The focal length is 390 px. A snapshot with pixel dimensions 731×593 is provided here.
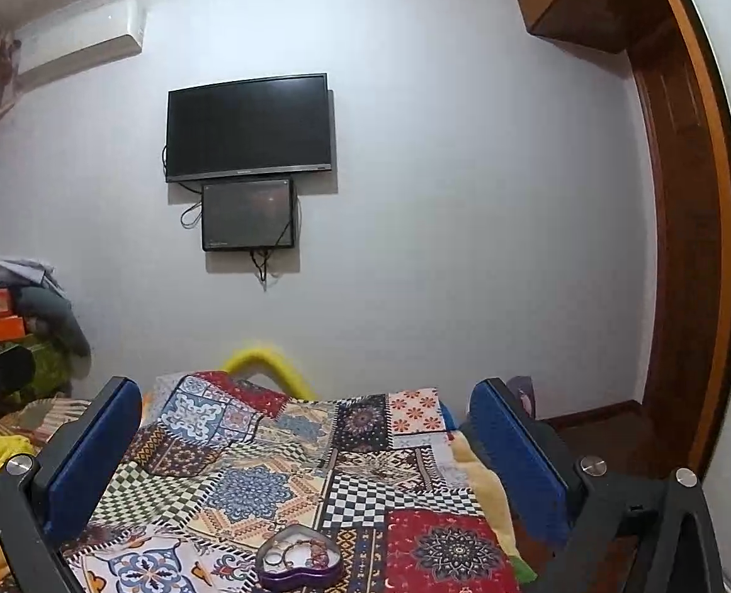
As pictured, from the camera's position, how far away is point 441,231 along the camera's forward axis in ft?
5.427

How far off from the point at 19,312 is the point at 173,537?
1.533 metres

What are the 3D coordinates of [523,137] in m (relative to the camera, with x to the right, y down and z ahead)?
(0.776, -0.729, 1.633)

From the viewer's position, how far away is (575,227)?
1.702 m

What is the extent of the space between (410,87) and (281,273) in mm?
1021

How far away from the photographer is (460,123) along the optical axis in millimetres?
1605

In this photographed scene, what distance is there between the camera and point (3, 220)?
1.464 metres

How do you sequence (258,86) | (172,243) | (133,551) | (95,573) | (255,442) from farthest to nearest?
(172,243) → (258,86) → (255,442) → (133,551) → (95,573)

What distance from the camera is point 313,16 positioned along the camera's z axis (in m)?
1.494

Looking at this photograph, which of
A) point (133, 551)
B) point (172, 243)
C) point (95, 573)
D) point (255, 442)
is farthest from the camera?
point (172, 243)

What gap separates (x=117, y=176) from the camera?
59.62 inches

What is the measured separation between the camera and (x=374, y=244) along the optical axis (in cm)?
164.0

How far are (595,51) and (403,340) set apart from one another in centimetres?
195.6

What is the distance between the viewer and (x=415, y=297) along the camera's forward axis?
168.0 centimetres

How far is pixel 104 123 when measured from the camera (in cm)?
147.4

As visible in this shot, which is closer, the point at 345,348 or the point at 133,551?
the point at 133,551

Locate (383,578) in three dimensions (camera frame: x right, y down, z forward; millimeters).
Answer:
(36, 327, 367)

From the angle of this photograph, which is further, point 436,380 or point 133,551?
point 436,380

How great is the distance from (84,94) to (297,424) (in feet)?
6.406

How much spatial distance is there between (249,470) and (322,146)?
1302mm

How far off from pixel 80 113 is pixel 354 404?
6.355ft

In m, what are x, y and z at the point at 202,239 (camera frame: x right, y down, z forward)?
(-0.678, -0.235, 1.516)

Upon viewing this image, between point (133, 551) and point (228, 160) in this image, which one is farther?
point (228, 160)
